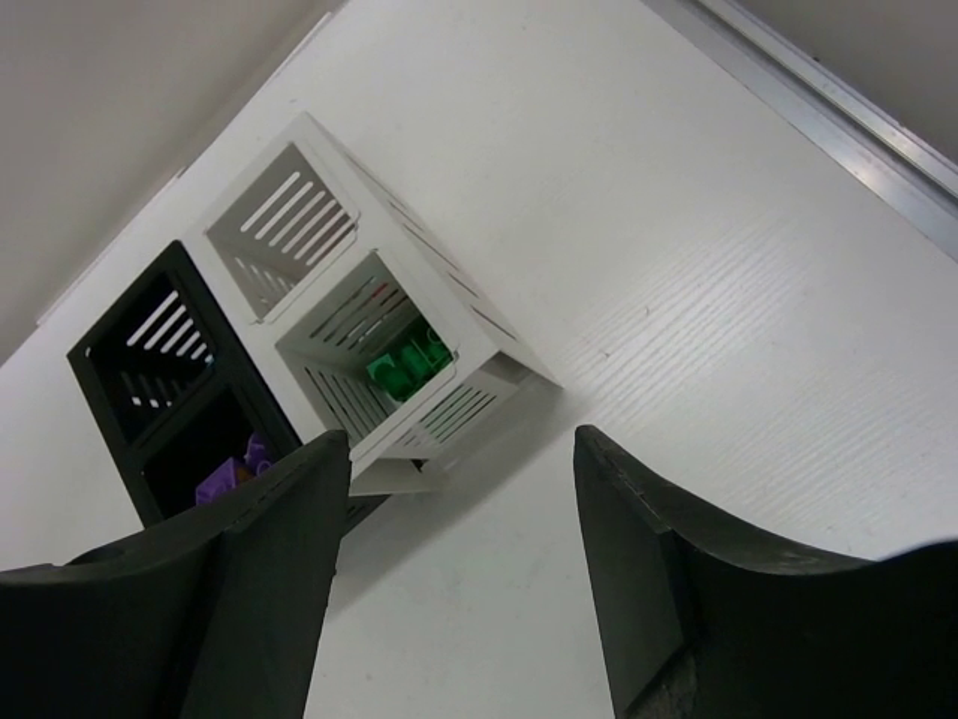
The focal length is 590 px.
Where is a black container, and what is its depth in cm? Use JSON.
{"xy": [174, 378], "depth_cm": 41.1}
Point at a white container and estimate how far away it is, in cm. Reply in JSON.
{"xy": [331, 262], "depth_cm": 30.5}
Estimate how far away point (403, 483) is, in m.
0.352
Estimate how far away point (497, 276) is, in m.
0.415
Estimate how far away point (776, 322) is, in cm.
34.6
